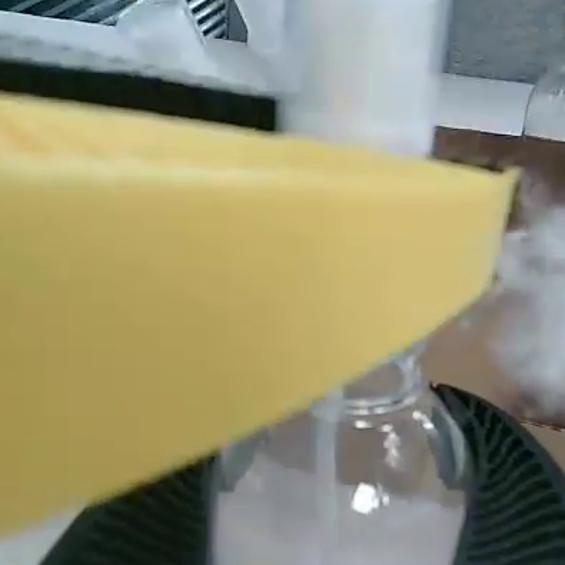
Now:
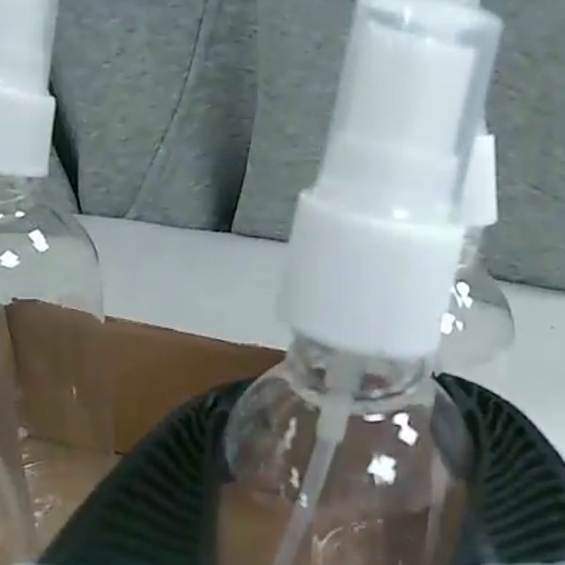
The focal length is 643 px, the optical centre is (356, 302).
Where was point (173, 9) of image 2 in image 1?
out of view
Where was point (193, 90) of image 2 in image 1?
out of view
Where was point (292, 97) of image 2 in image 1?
out of view
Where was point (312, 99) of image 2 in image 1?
out of view
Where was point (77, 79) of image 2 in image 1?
out of view
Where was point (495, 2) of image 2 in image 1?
out of view
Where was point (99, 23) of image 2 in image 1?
out of view
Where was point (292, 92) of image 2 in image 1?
out of view
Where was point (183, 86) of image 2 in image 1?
out of view
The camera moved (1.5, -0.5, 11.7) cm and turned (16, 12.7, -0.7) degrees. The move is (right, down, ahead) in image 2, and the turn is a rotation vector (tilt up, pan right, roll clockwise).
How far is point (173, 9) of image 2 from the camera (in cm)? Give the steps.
Same point in image 1: out of view, so can't triangulate
Depth by eye ≈ 36.5 cm
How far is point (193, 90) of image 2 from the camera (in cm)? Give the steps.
Same point in image 1: out of view, so can't triangulate
Depth by eye ≈ 38.4 cm
